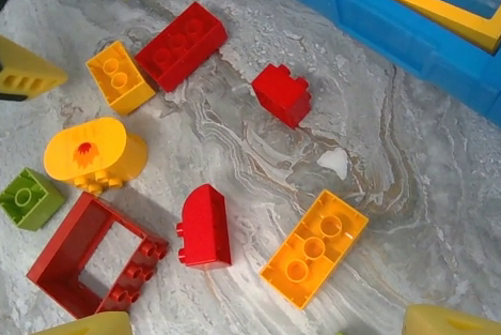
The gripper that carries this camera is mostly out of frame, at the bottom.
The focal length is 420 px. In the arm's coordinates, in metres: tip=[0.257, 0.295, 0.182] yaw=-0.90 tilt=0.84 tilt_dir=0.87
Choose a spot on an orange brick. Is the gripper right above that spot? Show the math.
Orange brick: pixel (315, 246)
Where the gripper would land: (328, 332)
Offset right in the image ≈ -0.002 m
Offset up in the image ≈ 0.045 m
Image right, in the arm's axes = (cos(yaw), sin(yaw)) = (cos(-0.90), sin(-0.90)) = (0.622, -0.783)
Image up, in the arm's axes = (-sin(yaw), cos(yaw)) = (0.783, 0.622)
Move = offset right * image right + offset up * image up = -0.002 * (0.622, -0.783) + 0.045 * (0.783, 0.622) = (0.034, 0.030) m
Target = tip + move = (0.257, 0.295) + (0.034, 0.030) = (0.291, 0.325) m
Length of the move = sqrt(0.034^2 + 0.030^2) = 0.045 m
Lined up (within 0.02 m)? 0.045 >= 0.02, so no
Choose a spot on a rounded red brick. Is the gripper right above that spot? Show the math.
Rounded red brick: pixel (203, 226)
Where the gripper would land: (328, 332)
Offset right in the image ≈ -0.067 m
Offset up in the image ≈ 0.059 m
Image right, in the arm's axes = (cos(yaw), sin(yaw)) = (cos(-0.90), sin(-0.90)) = (0.622, -0.783)
Image up, in the arm's axes = (-sin(yaw), cos(yaw)) = (0.783, 0.622)
Move = offset right * image right + offset up * image up = -0.067 * (0.622, -0.783) + 0.059 * (0.783, 0.622) = (0.005, 0.089) m
Target = tip + move = (0.257, 0.295) + (0.005, 0.089) = (0.262, 0.384) m
Length of the move = sqrt(0.005^2 + 0.089^2) = 0.089 m
Lined up (within 0.02 m)? 0.089 >= 0.02, so no
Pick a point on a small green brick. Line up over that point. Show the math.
Small green brick: pixel (29, 197)
Where the gripper would land: (328, 332)
Offset right in the image ≈ -0.205 m
Offset up in the image ≈ 0.094 m
Image right, in the arm's axes = (cos(yaw), sin(yaw)) = (cos(-0.90), sin(-0.90)) = (0.622, -0.783)
Image up, in the arm's axes = (-sin(yaw), cos(yaw)) = (0.783, 0.622)
Move = offset right * image right + offset up * image up = -0.205 * (0.622, -0.783) + 0.094 * (0.783, 0.622) = (-0.054, 0.219) m
Target = tip + move = (0.257, 0.295) + (-0.054, 0.219) = (0.203, 0.514) m
Length of the move = sqrt((-0.054)^2 + 0.219^2) = 0.226 m
Lined up before moving (within 0.02 m)? 0.226 >= 0.02, so no
